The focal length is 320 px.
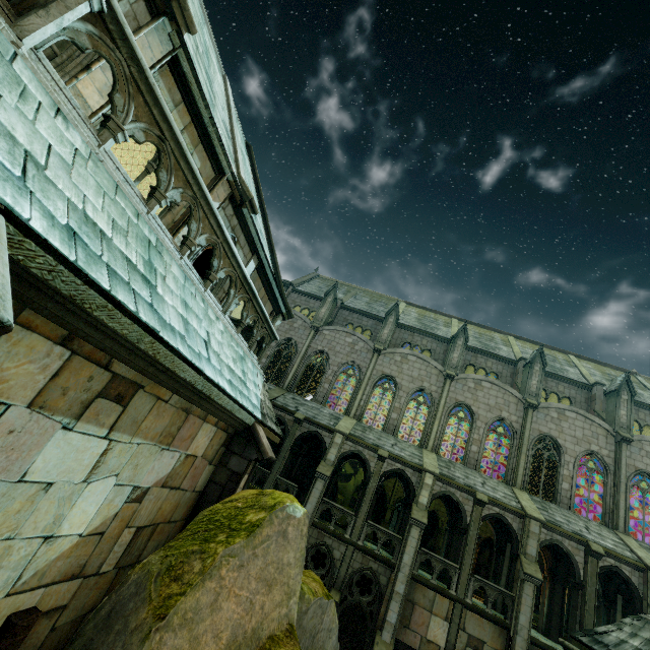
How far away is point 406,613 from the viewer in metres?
17.2

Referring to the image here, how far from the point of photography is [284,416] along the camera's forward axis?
23.0 m

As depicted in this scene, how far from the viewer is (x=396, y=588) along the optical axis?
56.9 feet

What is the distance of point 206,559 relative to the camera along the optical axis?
169 inches

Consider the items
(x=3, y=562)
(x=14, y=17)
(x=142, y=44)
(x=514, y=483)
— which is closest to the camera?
(x=14, y=17)

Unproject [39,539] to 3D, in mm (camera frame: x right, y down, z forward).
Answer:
(-3230, 2427, 3672)

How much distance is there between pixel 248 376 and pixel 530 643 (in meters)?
20.7

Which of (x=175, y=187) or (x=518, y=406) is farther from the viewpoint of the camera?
(x=518, y=406)

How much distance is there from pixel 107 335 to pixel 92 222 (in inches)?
44.9

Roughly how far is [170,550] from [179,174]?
214 inches

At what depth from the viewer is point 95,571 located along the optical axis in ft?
15.5

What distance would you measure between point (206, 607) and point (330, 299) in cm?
2730

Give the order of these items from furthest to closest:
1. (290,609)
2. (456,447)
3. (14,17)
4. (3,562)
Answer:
1. (456,447)
2. (290,609)
3. (3,562)
4. (14,17)

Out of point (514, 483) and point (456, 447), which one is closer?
point (514, 483)

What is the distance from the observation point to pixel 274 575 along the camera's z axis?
15.6ft

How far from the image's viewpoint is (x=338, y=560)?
18.5m

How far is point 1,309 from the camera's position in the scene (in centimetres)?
172

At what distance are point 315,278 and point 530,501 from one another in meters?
30.1

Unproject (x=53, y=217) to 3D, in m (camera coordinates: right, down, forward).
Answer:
(-2.20, -0.87, 2.63)

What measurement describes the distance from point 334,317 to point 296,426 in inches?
536

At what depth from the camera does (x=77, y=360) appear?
3.39 m

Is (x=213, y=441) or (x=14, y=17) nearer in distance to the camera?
(x=14, y=17)

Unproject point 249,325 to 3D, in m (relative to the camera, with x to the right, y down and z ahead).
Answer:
(-2.40, 0.02, 10.30)
